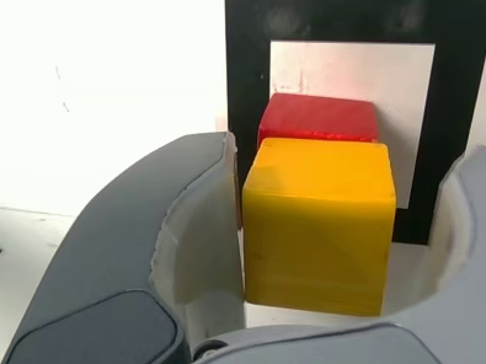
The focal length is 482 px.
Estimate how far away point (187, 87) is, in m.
0.205
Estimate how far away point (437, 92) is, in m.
0.184
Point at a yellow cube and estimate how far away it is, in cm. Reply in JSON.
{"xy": [317, 236], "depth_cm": 12.4}
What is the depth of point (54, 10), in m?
0.202
